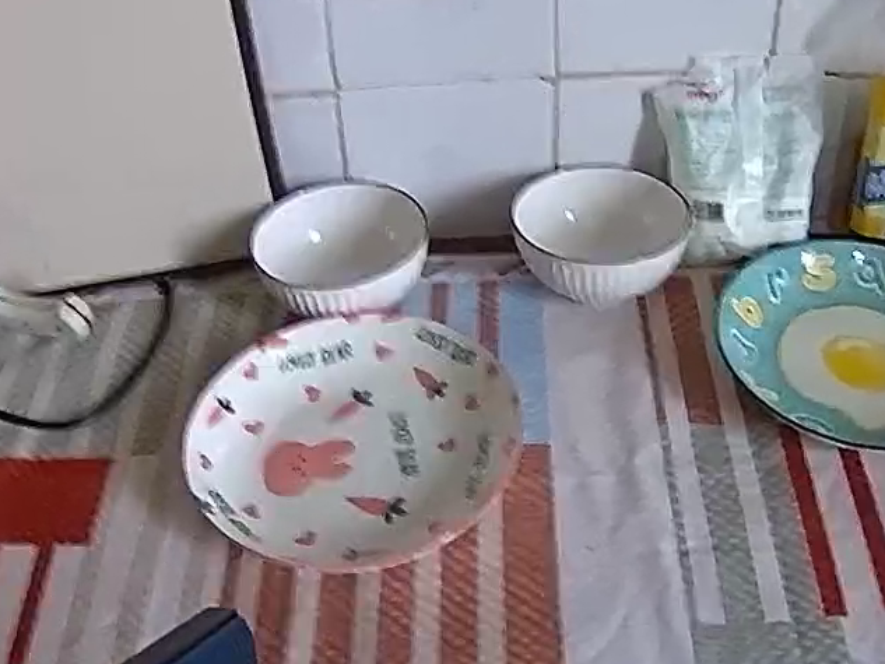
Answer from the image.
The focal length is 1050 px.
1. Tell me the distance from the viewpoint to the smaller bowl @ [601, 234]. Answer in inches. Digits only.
28.3
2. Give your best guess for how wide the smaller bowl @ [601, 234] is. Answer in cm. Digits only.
11.7
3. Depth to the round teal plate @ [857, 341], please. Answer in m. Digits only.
0.683
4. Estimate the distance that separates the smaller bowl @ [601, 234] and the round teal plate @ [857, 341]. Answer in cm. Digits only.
19.0
